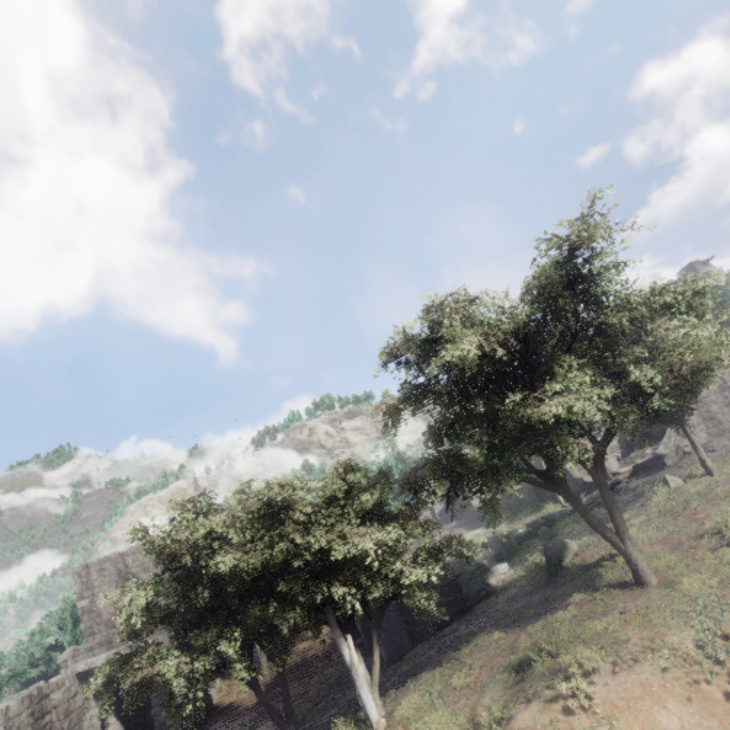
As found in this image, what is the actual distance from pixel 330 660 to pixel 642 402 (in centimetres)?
2196

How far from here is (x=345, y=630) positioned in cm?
1560

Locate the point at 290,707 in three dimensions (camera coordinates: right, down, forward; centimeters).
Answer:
(-275, 1252, 1591)

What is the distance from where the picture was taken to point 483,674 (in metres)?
14.3

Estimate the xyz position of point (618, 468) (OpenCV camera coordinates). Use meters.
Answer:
(17.98, 7.68, 33.88)

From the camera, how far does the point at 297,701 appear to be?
22.1 m

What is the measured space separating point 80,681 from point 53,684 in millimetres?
10618

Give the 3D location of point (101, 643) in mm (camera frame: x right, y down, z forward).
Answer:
(-14529, 15406, 23687)

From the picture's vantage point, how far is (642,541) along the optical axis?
1902 cm

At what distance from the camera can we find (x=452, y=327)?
595 inches

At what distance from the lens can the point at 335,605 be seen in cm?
1549

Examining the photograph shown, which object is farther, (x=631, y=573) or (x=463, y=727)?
(x=631, y=573)

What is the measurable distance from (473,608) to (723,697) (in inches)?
461

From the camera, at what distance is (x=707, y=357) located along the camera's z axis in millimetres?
13724

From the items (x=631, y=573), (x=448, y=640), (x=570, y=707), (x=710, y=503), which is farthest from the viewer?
(x=710, y=503)

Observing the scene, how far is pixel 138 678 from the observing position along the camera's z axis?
524 inches

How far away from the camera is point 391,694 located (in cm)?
1625

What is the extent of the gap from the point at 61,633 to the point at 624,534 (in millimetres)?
38524

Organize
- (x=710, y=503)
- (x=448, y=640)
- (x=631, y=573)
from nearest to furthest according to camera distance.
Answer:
(x=631, y=573) → (x=448, y=640) → (x=710, y=503)

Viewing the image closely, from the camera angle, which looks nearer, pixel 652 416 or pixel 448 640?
pixel 652 416

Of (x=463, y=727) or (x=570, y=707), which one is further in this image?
(x=463, y=727)

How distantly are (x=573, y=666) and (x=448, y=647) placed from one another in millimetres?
6899

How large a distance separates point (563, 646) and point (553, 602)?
440cm
